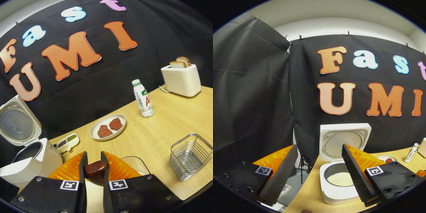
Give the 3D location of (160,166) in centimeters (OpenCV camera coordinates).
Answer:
(14.2, 16.8, 20.0)

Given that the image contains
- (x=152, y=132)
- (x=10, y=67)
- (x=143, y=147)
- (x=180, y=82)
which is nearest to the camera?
(x=143, y=147)

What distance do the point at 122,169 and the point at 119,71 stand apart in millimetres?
717

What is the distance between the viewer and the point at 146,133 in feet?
1.15

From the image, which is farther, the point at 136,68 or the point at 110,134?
the point at 136,68

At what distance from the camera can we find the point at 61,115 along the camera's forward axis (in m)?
0.80

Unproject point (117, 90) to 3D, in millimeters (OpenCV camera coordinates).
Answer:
(82, -131, 757)

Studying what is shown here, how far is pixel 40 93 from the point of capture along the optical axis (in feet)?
2.38

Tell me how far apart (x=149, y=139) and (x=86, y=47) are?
28.46 inches

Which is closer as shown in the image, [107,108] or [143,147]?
[143,147]

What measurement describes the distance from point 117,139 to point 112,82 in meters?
0.47

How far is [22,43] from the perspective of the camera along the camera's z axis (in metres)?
0.54

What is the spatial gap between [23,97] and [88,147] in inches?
30.29

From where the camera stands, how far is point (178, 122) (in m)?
0.31

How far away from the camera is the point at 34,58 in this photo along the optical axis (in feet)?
2.02

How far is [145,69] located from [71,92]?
58.9cm

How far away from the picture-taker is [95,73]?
0.70 m

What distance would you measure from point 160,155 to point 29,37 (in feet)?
3.86

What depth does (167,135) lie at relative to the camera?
0.29 m

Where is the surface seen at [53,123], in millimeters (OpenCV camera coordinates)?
(-452, 171, 829)

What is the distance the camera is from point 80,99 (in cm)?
76.1

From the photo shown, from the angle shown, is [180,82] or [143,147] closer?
[143,147]

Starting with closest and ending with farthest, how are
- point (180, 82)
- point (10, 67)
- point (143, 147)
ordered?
point (143, 147) < point (180, 82) < point (10, 67)
